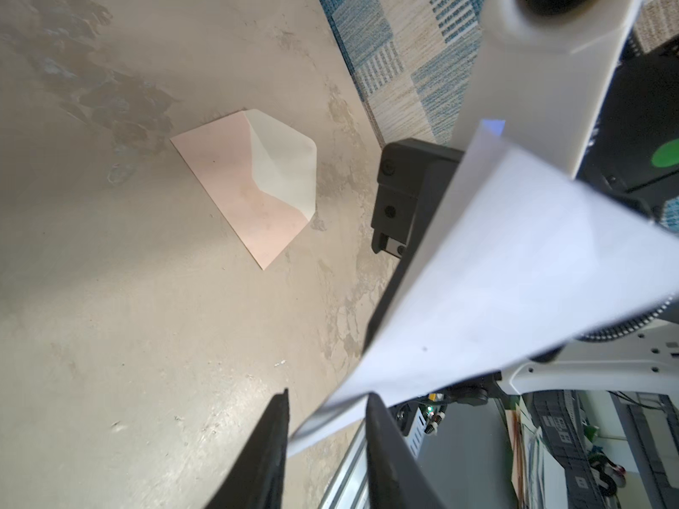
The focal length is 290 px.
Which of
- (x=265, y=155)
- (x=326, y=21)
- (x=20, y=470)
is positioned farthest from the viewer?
(x=326, y=21)

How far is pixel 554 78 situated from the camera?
95mm

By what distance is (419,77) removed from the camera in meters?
0.625

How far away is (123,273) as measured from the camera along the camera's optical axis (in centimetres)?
22.7

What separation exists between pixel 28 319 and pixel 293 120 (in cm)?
37.9

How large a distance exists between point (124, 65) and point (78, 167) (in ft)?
0.384

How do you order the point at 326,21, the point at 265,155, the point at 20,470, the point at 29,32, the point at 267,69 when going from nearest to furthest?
the point at 20,470 → the point at 29,32 → the point at 265,155 → the point at 267,69 → the point at 326,21

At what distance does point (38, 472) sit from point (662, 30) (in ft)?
2.758

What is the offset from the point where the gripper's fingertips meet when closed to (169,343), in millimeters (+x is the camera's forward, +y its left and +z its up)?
(147, 142, -24)

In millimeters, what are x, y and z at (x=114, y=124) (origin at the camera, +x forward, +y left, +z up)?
(246, 205, 110)

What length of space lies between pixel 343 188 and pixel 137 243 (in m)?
0.335

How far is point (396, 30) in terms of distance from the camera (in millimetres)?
615

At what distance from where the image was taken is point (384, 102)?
26.84 inches

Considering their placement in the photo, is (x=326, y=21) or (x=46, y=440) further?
(x=326, y=21)

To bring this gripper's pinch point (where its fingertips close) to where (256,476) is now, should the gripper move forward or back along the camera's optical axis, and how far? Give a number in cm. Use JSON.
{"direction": "back", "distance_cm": 3.3}

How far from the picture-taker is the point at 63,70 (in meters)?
0.224

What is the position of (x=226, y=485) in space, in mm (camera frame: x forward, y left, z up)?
(61, 24, -46)

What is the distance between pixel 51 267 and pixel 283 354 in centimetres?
21.7

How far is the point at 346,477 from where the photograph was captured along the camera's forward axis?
36.0cm

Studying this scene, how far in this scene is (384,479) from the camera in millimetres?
66

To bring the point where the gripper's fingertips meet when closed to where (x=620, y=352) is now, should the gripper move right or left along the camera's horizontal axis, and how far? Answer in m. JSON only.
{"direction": "right", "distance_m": 0.325}

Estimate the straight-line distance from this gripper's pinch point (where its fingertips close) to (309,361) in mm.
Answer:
271

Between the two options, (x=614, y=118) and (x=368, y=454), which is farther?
(x=614, y=118)

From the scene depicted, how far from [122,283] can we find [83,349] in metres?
0.050

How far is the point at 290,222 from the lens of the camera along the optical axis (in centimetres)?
38.2

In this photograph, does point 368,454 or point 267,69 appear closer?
point 368,454

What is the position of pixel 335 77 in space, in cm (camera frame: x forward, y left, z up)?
(57.5, 1.1, 33.9)
